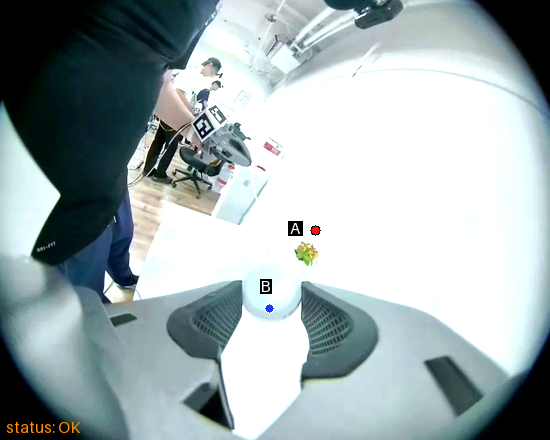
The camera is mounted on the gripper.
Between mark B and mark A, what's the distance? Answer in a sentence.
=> The straight-line distance between mark B and mark A is 56.4 cm.
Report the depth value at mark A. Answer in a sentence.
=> Seen from the camera, mark A lies at a depth of 62.4 cm.
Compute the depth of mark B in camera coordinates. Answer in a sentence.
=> The estimated depth of mark B from the camera is 9.9 cm.
